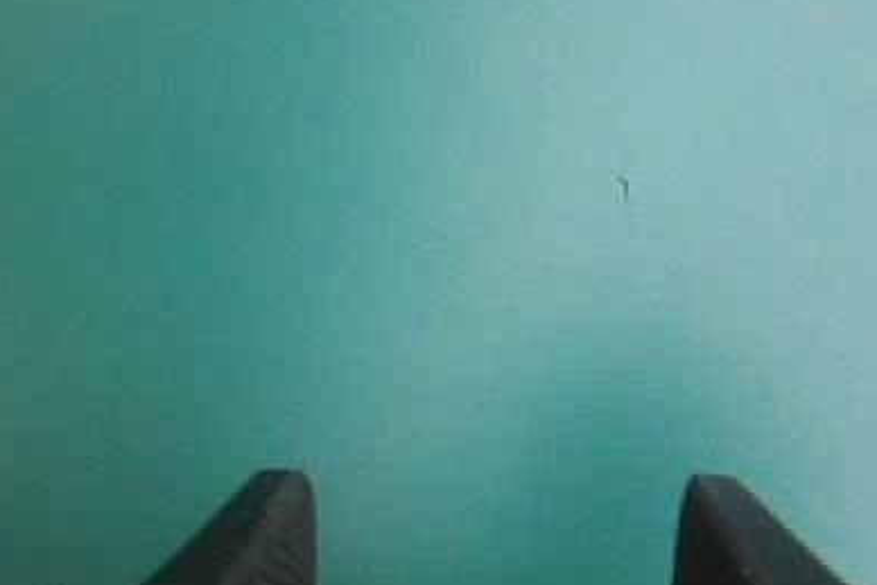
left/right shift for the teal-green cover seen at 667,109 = 4.5 cm to the right
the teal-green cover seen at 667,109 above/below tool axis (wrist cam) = 0.9 cm up
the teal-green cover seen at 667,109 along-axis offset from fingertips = 17.4 cm
